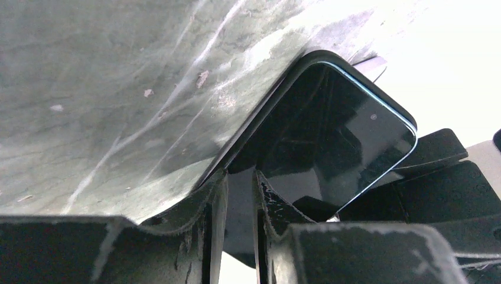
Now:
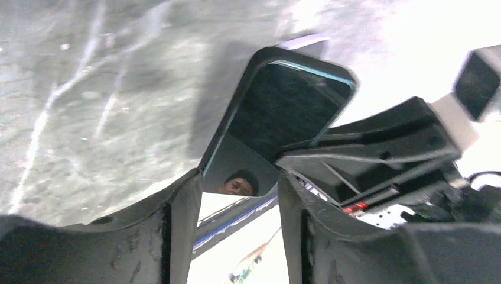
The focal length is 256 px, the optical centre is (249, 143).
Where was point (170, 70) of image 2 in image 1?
[246, 104]
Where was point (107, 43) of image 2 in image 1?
[199, 82]
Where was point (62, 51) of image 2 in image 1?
[142, 99]
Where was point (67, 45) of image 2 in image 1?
[150, 91]
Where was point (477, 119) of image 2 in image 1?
out of view
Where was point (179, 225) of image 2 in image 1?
on the gripper
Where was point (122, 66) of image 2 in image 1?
[202, 106]
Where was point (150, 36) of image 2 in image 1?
[245, 71]
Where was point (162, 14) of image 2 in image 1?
[269, 45]
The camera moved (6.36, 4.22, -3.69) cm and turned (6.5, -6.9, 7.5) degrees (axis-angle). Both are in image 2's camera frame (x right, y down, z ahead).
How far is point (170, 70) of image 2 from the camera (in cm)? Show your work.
Match in image 1: (246, 104)
Lens distortion: small
With the camera's turn undone = (246, 104) rotated by (-6.5, 6.9, -7.5) degrees = (274, 132)
Shift in x = 274 - 170 = 104 px
Pixels from centre = 274 - 249 = 25 px
Depth = (focal length * move right - pixels from centre * move ahead) / shift = (256 * 6.36 - 25 * (-3.69)) / 104 = (1628.16 - (-92.25)) / 104 = 1720.41 / 104 = 16.5 cm
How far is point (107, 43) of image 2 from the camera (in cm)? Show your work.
Match in image 1: (199, 82)
Lens distortion: small
With the camera's turn undone = (199, 82) rotated by (-6.5, 6.9, -7.5) degrees = (226, 118)
Shift in x = 226 - 107 = 119 px
Pixels from centre = 226 - 249 = -23 px
Depth = (focal length * move right - pixels from centre * move ahead) / shift = (256 * 6.36 - (-23) * (-3.69)) / 119 = (1628.16 - 84.87) / 119 = 1543.29 / 119 = 13.0 cm
